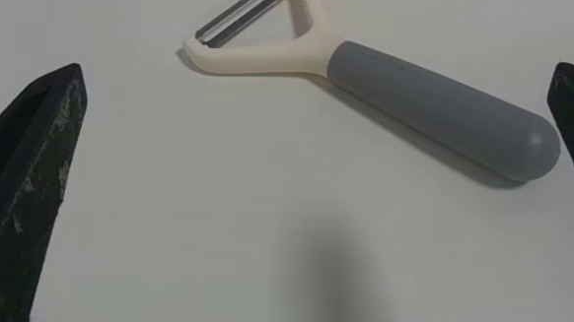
the peeler at (366, 68) z distance from camera (metres): 0.275
the surface at (401, 313) z distance from camera (metres): 0.230
the surface at (447, 257) z distance from camera (metres): 0.242
the surface at (492, 149) z distance from camera (metres): 0.246
the surface at (132, 146) z distance from camera (metres): 0.276
the surface at (14, 256) z distance from camera (metres): 0.099
